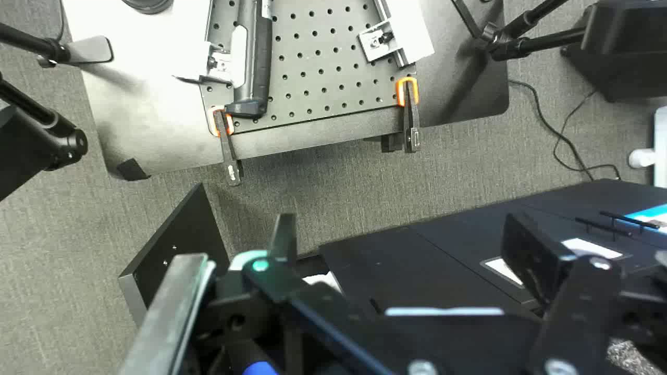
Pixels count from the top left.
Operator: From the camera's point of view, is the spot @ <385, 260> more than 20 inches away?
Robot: Yep.
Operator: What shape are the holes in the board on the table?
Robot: The holes are round.
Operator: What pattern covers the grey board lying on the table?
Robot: A regular grid of small holes
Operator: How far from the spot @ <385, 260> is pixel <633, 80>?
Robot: 45.8 inches.
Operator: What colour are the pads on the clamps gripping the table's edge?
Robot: Orange
